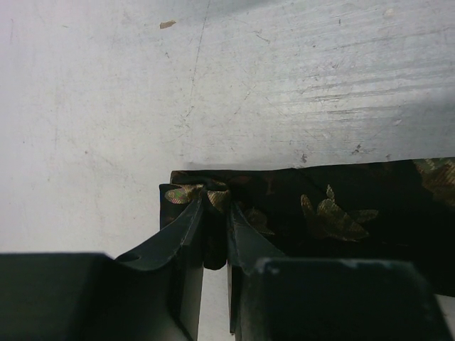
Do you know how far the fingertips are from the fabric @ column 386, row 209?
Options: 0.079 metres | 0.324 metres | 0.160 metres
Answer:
0.079 metres
